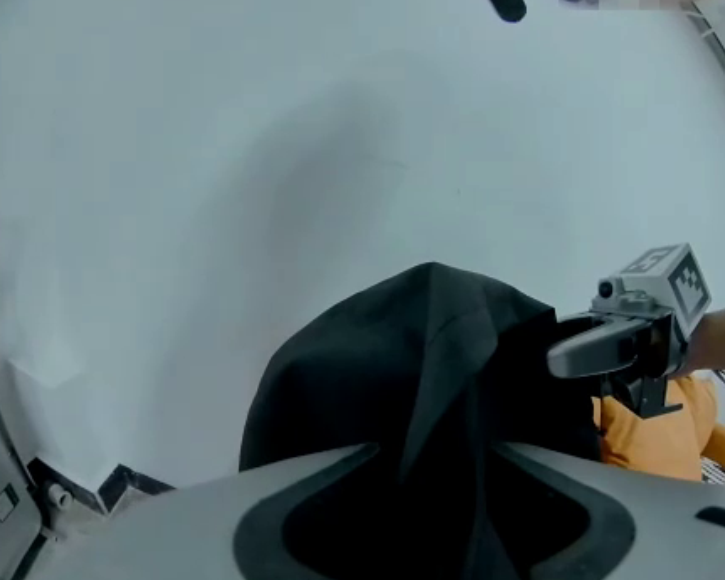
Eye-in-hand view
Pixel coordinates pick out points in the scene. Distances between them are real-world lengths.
[request] How far would I have to move to get from point (214, 321) to point (229, 195) in a straight line?
[reply] ~22.8 cm
[request] Say the depth of point (465, 98).
[reply] ~42.8 cm
[request] Point (216, 310) from point (576, 231), distance?
[reply] ~80.9 cm
[request] Tell me how far into the scene point (214, 321) sits, measured from the camera.
[reply] ~47.4 cm
[request] How much distance separates the camera from point (576, 231)?
[reply] ~47.5 cm
[request] Quick one: depth of point (216, 310)?
[reply] ~47.2 cm
[request] Depth estimate for point (434, 147), please.
[reply] ~44.5 cm
